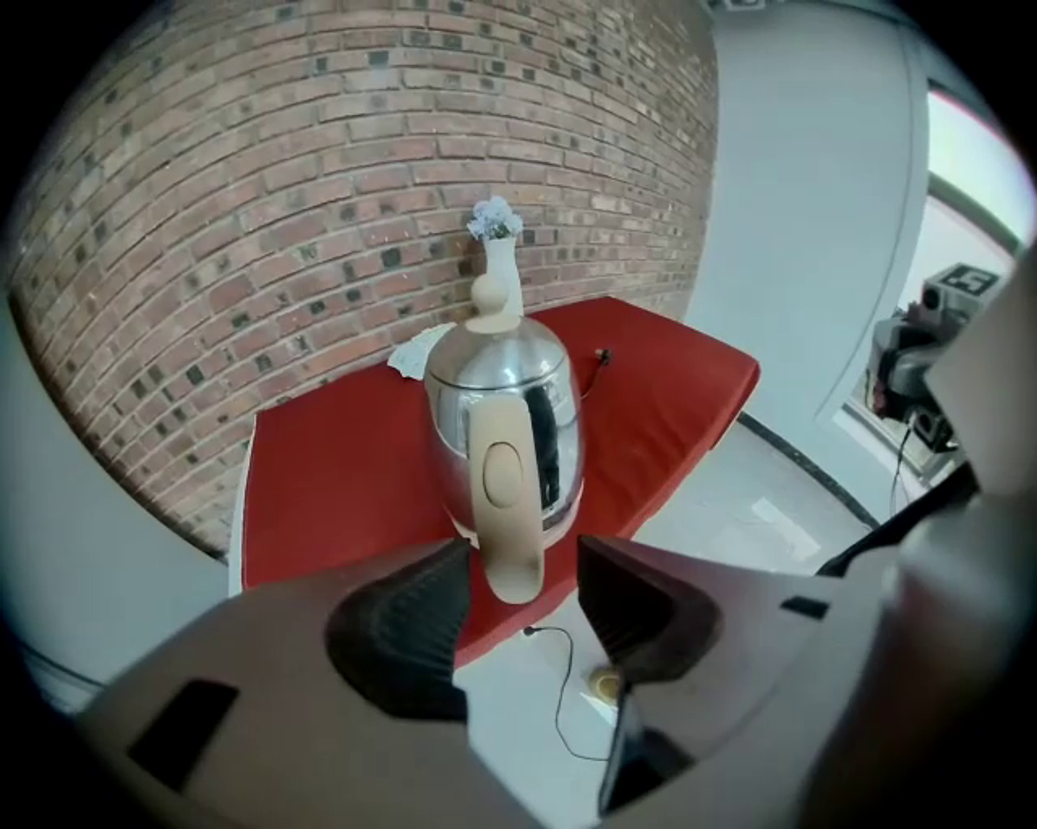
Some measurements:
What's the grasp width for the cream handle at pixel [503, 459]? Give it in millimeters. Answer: The cream handle at pixel [503, 459]: about 30 millimeters.
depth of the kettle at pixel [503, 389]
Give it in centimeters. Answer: The depth is 13.9 centimeters.
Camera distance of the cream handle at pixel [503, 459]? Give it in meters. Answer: Somewhere near 0.109 meters.
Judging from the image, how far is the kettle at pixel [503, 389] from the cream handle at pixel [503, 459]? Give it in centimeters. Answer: Around 4.6 centimeters, point to point.
